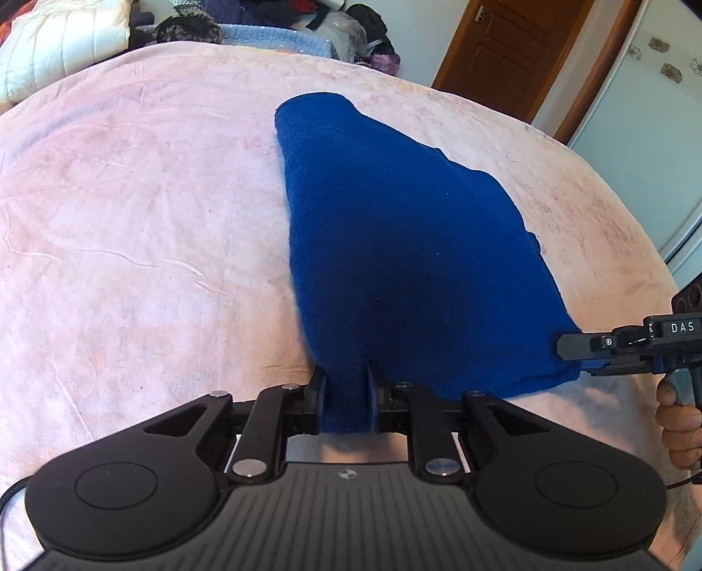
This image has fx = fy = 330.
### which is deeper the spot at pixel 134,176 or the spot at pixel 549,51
I think the spot at pixel 549,51.

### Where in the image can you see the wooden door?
504,48

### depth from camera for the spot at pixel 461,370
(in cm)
That's 15.6 centimeters.

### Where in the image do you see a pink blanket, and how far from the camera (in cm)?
131,219, 18.4 centimeters

